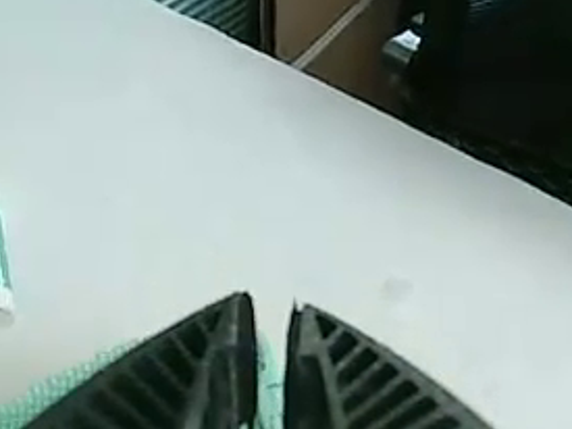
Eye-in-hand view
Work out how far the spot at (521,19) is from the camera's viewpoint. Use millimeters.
634

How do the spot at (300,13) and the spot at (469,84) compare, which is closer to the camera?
spot at (469,84)

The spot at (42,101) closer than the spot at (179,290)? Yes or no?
No

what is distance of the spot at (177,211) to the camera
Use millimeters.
477

